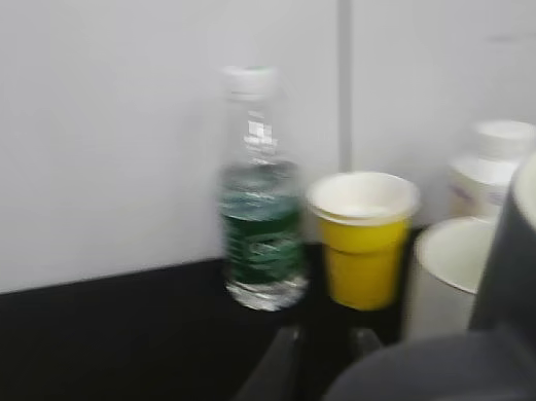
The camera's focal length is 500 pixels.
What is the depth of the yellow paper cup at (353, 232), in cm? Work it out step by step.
True size ≈ 9.8 cm
Edges: (336, 302), (369, 172)
Size in the image = sqrt((369 - 336)^2 + (302 - 172)^2) = 134 px
Depth = focal length * true size / size in the image = 500 * 9.8 / 134 = 36.6 cm
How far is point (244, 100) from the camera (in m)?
0.32
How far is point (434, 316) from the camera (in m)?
0.25
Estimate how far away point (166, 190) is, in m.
0.40
